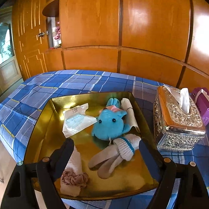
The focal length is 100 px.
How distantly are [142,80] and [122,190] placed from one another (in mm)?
494

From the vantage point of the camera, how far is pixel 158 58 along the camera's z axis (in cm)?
43.1

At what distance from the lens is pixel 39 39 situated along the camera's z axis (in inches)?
33.94

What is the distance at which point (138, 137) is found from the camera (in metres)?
0.186

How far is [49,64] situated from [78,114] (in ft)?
2.209

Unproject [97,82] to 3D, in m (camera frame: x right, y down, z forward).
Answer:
(-0.033, -0.107, 0.462)

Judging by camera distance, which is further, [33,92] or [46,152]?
[33,92]

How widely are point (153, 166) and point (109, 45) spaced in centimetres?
55.7

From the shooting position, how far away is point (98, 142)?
232 millimetres

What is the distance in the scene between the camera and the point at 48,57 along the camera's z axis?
0.639 m

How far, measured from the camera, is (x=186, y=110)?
161 mm

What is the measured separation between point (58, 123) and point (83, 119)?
11.1 cm

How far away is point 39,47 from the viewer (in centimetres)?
94.2

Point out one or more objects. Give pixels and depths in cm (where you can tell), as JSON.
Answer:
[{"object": "ornate tissue box", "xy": [177, 122], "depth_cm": 14.9}, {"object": "purple box", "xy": [205, 103]}, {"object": "gold tray", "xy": [54, 103], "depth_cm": 30.9}, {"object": "white rolled cloth", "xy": [74, 162], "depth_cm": 15.5}, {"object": "blue plaid bed", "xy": [46, 85], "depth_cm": 48.2}, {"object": "packaged mask", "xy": [76, 120], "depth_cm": 22.0}]

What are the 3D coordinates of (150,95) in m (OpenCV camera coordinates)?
(0.193, -0.039, 0.379)

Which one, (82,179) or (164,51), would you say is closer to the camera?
(82,179)

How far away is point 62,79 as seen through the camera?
522 millimetres

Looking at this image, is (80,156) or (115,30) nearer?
(80,156)
